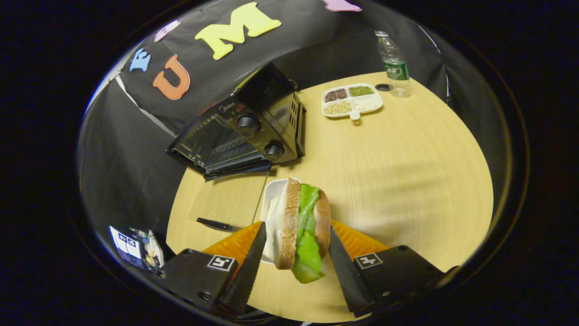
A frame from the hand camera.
Estimate the distance from the camera to the spot at pixel 239,117. (Unit: cm) No need to be exact. Reply in plain English.
Approximately 20 centimetres.
Estimate the distance from the camera to the oven at 253,127. (Unit: cm) No need to be exact. Reply in plain English.
Approximately 20 centimetres.
Estimate the distance from the camera to the spot at pixel 344,261. (Unit: cm) No need to be exact. Reply in plain English.
Approximately 7 centimetres.
Estimate the distance from the camera to the spot at pixel 290,117. (Unit: cm) No need to be exact. Reply in plain English.
Approximately 28 centimetres.
Estimate the distance from the camera to the spot at pixel 325,224. (Unit: cm) No need to be exact. Reply in plain English.
Approximately 11 centimetres.
Estimate the distance from the camera to the spot at pixel 346,140. (Unit: cm) No need to be exact. Reply in plain English.
Approximately 27 centimetres.
How far does the spot at pixel 386,205 lie from the point of view of this shot? (Unit: cm) No need to be exact. Reply in plain English.
The depth is 17 centimetres.
